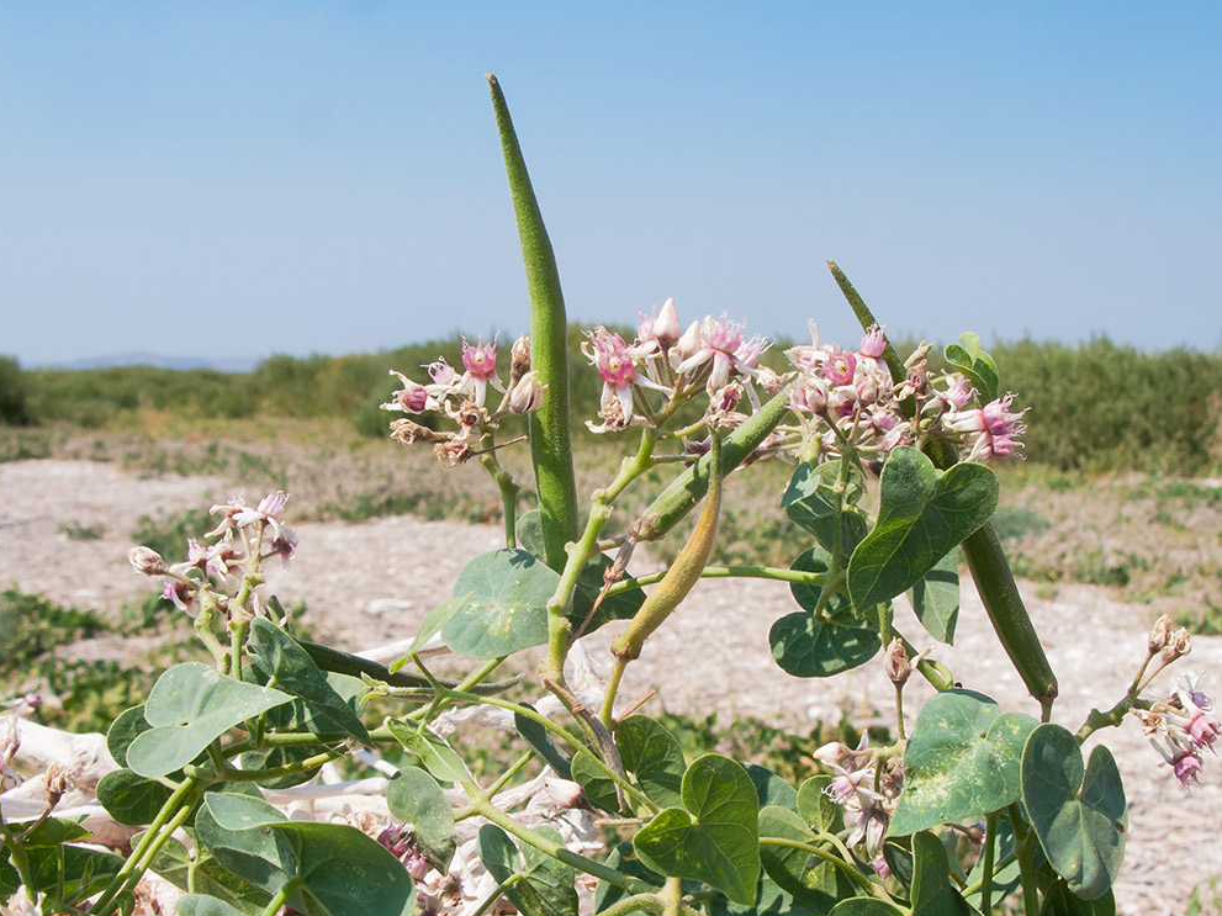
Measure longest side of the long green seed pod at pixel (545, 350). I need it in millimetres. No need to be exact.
approx. 95 mm
